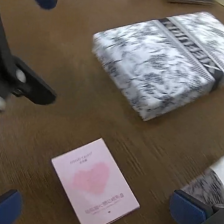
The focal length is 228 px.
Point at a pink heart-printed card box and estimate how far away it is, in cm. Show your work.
Pixel: (96, 184)
Edges: (77, 147), (113, 222)
Span in pixels = sqrt((113 - 77)^2 + (222 - 147)^2) = 83 px
Physical span ≈ 10.1 cm
Distance from the camera = focal length * physical span / span in pixels = 228 * 10.1 / 83 = 27.7 cm
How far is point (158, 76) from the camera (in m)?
0.303
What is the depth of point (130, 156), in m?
0.291
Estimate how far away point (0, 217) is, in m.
0.098
